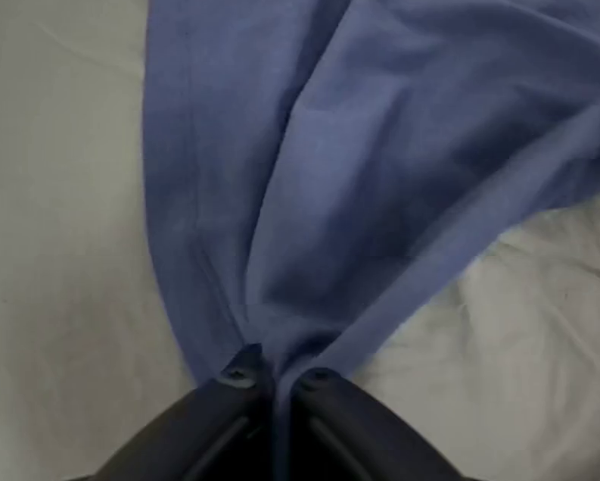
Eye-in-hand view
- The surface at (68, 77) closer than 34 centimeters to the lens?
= yes
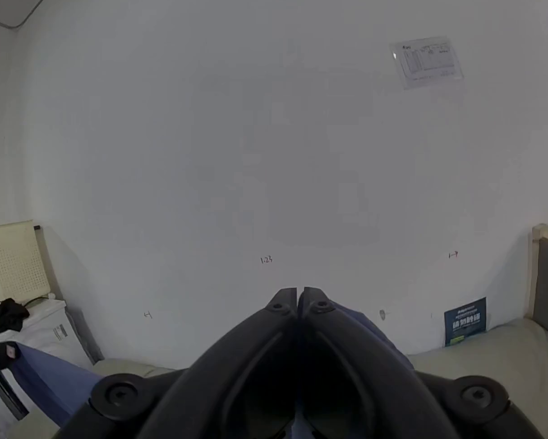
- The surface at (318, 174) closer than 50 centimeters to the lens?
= no
